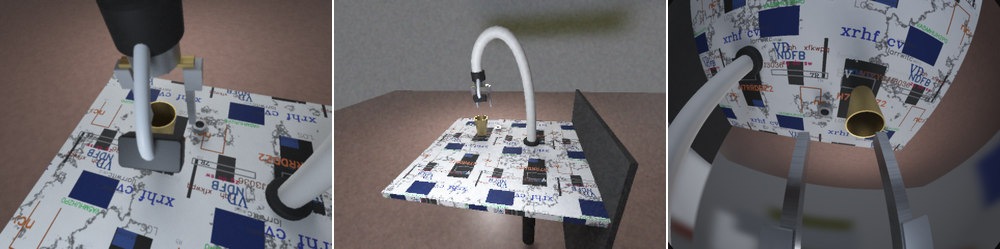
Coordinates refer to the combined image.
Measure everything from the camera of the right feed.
In the left-right direction, the cup is displaced from the claw by 6.9 cm to the right.
To be level with the nut, the gripper must still advance 22.8 cm.
Looking down the gripper's axis, the fingertips are behind the cup by 16.0 cm.
The horizontal offset in the image from the tool tip to the nut is 3.4 cm to the left.
